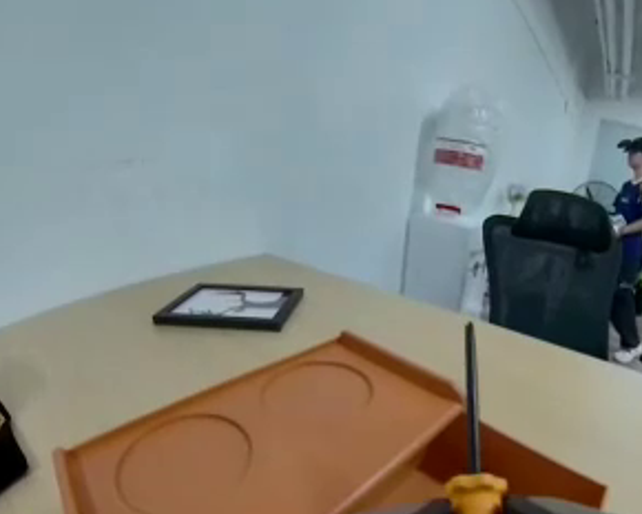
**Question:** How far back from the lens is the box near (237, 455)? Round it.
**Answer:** Around 18 cm.

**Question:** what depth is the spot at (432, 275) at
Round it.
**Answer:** Around 129 cm.

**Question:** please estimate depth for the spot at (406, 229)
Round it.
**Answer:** Around 134 cm.

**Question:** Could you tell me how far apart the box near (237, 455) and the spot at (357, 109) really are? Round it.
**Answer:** Around 102 cm.

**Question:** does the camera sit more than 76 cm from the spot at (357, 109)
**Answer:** Yes.

